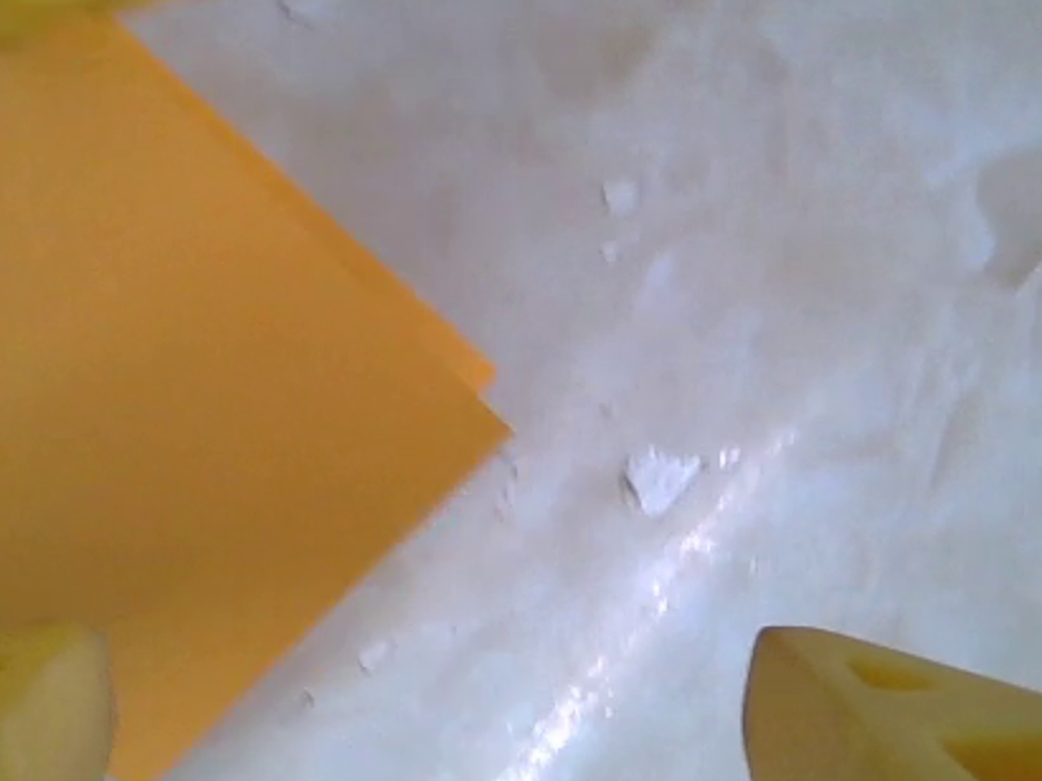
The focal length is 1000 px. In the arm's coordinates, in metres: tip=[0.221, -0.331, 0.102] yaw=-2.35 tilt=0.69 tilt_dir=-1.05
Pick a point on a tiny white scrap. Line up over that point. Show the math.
Tiny white scrap: at (657, 477)
Spot straight below the gripper: (333, 609)
Offset right in the image: about 0.065 m
Offset up in the image: about 0.022 m
Image right, in the arm's axes = (cos(yaw), sin(yaw)) = (cos(-2.35), sin(-2.35)) = (-0.703, -0.711)
Image up, in the arm's axes = (-sin(yaw), cos(yaw)) = (0.711, -0.703)
Move = offset right * image right + offset up * image up = 0.065 * (-0.703, -0.711) + 0.022 * (0.711, -0.703) = (-0.030, -0.062) m
New position = tip + move = (0.221, -0.331) + (-0.030, -0.062) = (0.191, -0.393) m
Distance to move = sqrt((-0.030)^2 + (-0.062)^2) = 0.069 m
Lined up before the move (within 0.02 m)? 0.069 >= 0.02, so no
